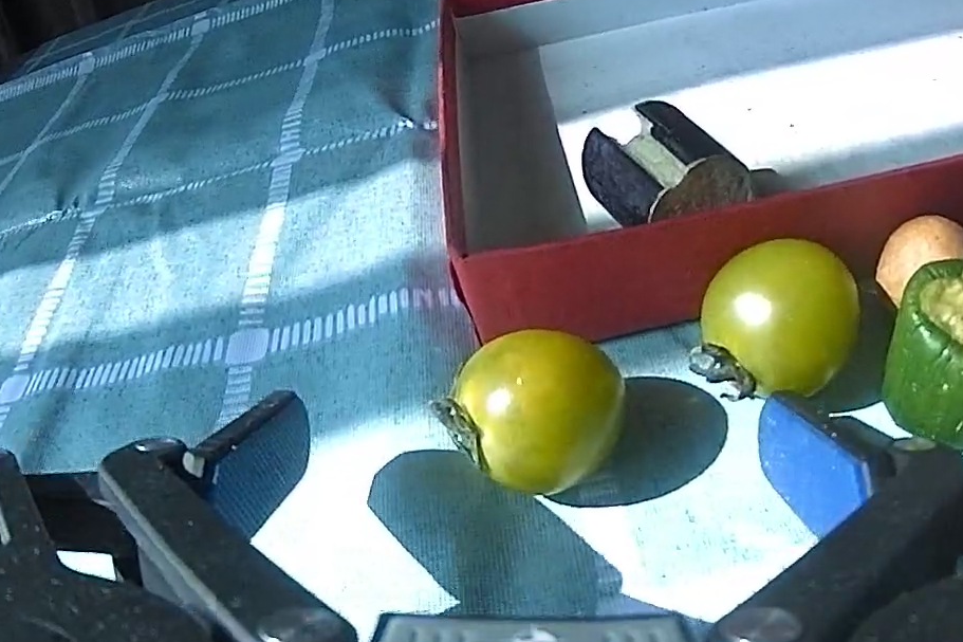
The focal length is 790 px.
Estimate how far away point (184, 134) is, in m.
0.34
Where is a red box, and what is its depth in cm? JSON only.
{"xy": [891, 5], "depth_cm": 30.9}
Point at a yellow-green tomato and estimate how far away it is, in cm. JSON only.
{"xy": [533, 406], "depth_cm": 14.4}
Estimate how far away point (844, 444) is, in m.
0.10
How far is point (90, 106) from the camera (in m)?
0.41
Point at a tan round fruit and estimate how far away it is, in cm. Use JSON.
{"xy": [926, 239], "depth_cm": 16.5}
